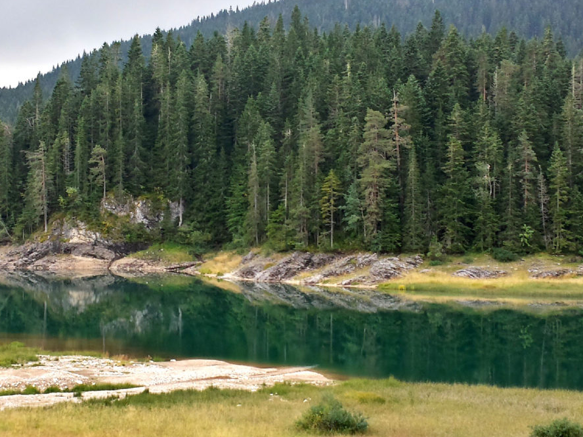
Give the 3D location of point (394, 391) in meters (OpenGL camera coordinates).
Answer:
(4.75, -8.15, -37.83)

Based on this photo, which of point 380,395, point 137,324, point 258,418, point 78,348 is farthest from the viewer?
point 137,324

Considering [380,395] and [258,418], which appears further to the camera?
[380,395]

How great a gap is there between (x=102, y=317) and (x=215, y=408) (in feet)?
153

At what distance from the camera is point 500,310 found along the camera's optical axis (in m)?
78.1

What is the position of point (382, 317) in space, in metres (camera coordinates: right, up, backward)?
(8.10, -9.05, -72.90)

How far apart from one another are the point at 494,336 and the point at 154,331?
2714 centimetres

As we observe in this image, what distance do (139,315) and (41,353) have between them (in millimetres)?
25442

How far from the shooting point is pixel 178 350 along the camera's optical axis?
56.3 metres

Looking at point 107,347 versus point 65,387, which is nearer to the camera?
point 65,387

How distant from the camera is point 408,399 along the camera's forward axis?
34898mm

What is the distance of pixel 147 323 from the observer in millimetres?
70237

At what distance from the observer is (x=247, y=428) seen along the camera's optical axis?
25799 mm

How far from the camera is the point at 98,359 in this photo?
49.0m

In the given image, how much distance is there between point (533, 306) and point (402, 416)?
2107 inches

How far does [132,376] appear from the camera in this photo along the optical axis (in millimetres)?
41341

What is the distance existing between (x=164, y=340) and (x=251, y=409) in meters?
31.7

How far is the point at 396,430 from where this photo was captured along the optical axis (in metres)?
27.1

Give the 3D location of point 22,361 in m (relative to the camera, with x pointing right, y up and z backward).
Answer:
(-15.90, -8.49, -45.56)

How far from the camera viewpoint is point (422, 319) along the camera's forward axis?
72267 mm

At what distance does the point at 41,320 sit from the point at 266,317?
20.9m

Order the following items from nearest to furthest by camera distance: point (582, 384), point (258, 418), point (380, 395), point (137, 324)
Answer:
point (258, 418), point (380, 395), point (582, 384), point (137, 324)

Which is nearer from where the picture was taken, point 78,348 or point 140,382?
point 140,382
